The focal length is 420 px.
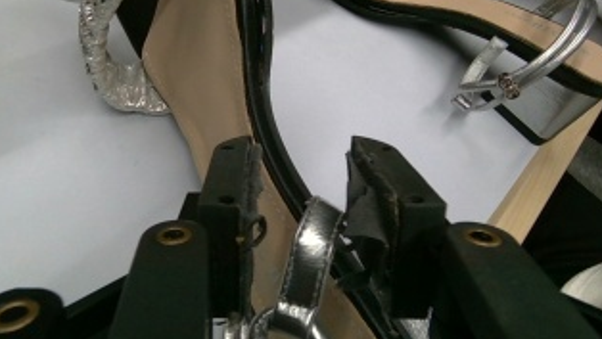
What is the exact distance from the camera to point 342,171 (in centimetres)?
22.0

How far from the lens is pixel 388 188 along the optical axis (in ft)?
0.278

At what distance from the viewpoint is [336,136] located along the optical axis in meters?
0.232

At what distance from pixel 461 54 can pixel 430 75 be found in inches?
1.73

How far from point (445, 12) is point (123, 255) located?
250 mm

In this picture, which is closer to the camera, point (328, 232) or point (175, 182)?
point (328, 232)

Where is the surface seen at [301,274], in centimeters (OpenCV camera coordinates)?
(0.0, 2.0, 8.1)

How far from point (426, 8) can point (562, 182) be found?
0.756 feet

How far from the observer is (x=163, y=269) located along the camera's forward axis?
62 mm

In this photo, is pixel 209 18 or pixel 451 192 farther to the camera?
pixel 451 192

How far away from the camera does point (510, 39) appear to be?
0.261m

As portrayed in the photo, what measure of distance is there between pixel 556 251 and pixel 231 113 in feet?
1.059

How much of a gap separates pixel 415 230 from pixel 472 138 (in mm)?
206

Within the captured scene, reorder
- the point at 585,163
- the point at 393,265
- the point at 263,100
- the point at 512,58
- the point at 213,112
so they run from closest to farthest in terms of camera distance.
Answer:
the point at 393,265 < the point at 263,100 < the point at 213,112 < the point at 512,58 < the point at 585,163

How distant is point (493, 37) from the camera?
26.7 centimetres

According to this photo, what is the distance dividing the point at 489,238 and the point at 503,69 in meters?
0.272

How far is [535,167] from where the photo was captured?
29.4 cm

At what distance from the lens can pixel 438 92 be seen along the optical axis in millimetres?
280

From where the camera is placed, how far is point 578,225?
1.241ft

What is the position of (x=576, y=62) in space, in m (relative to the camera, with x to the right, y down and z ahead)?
(0.158, -0.062, 0.250)

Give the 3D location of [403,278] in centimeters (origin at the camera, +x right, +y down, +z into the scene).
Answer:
(1.9, 2.1, 8.1)

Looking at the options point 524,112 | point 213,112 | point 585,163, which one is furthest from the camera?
point 585,163
